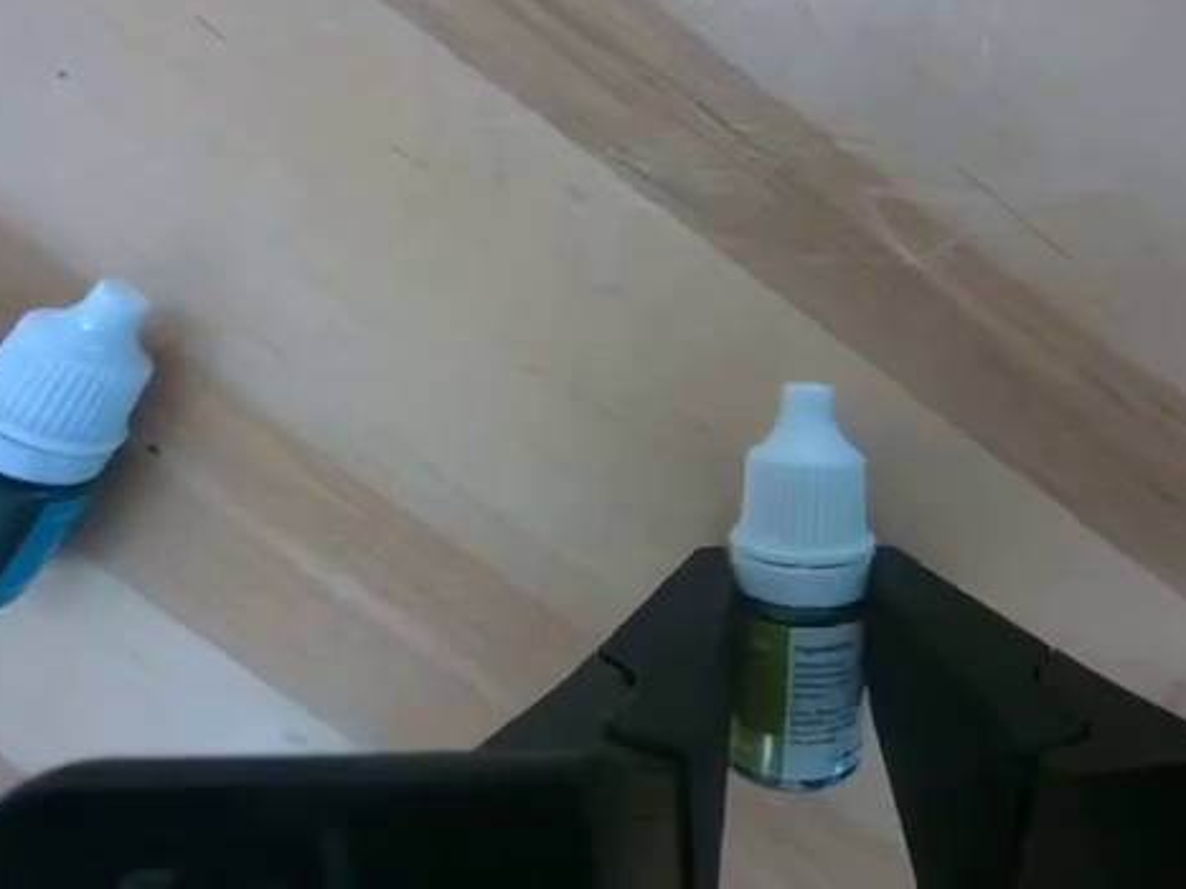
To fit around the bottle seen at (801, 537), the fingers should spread 15 millimetres.
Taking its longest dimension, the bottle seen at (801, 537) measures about 48 millimetres.
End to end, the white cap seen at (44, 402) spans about 27 millimetres.
